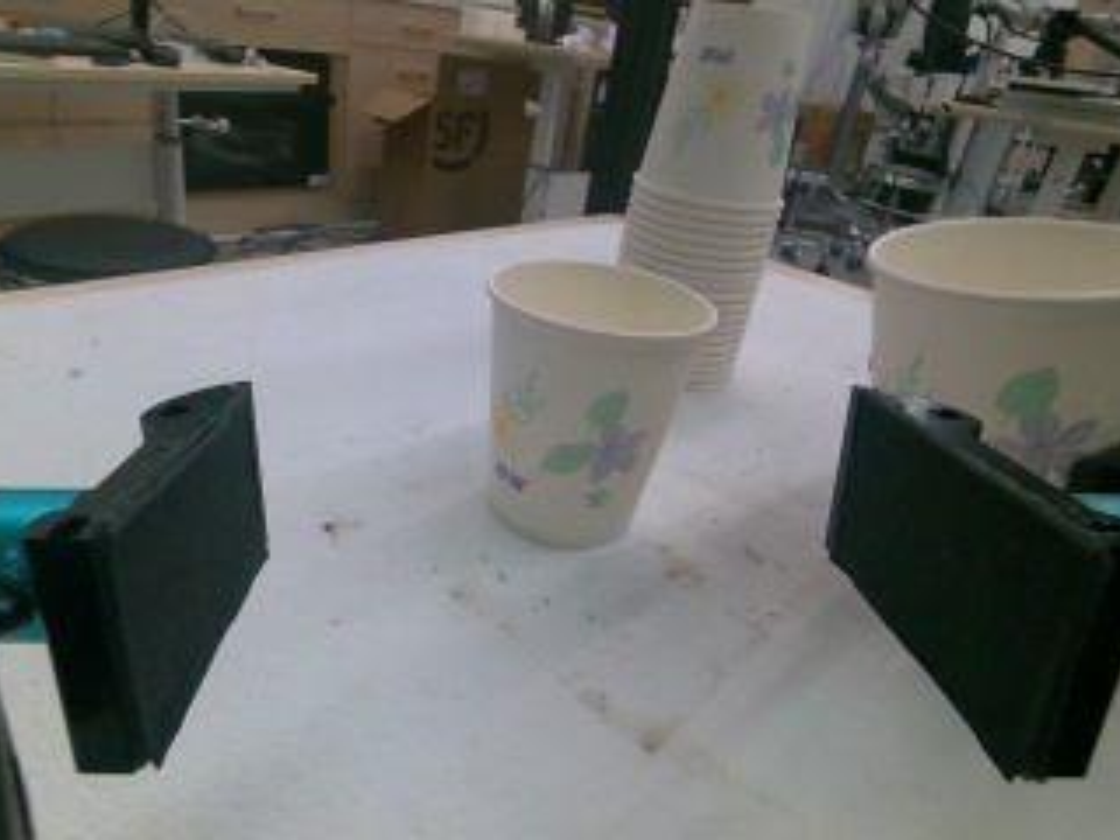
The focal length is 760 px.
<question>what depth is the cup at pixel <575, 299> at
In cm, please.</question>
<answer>27.4 cm.</answer>
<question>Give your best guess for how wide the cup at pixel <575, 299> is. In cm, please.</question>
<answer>5.7 cm.</answer>
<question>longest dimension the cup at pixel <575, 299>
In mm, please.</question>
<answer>98 mm.</answer>
